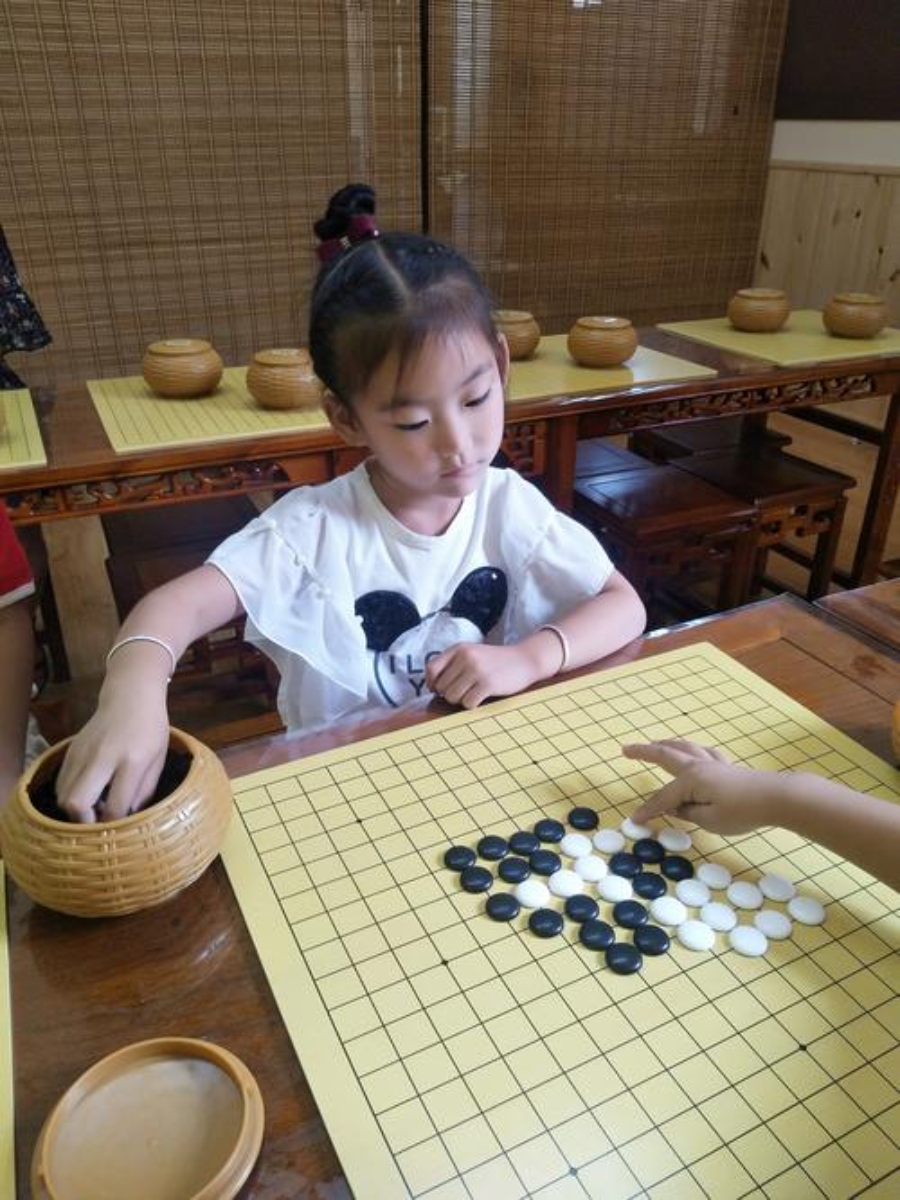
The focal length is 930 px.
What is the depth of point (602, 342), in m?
2.16
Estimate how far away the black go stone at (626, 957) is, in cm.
62.2
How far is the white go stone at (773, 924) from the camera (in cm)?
65.3
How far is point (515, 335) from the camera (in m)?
2.20
